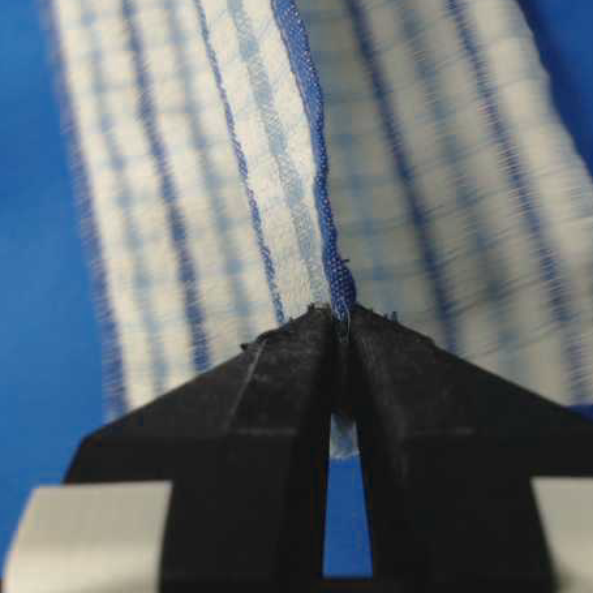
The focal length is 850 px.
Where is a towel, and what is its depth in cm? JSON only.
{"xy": [224, 179], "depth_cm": 23.7}
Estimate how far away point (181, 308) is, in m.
0.231
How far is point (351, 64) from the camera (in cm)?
23.6
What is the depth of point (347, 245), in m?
0.224
